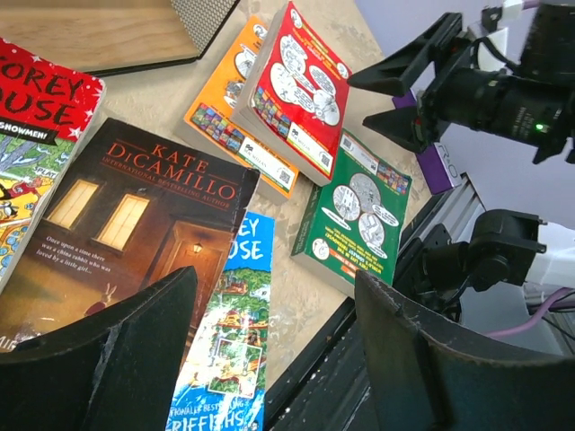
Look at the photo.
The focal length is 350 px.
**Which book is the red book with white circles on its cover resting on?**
The orange book

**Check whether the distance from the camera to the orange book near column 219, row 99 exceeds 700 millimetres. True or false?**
False

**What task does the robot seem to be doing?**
Handling or sorting books

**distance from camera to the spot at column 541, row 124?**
About 310 millimetres

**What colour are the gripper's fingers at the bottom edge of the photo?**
Black

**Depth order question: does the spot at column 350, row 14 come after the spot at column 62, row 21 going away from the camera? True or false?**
True

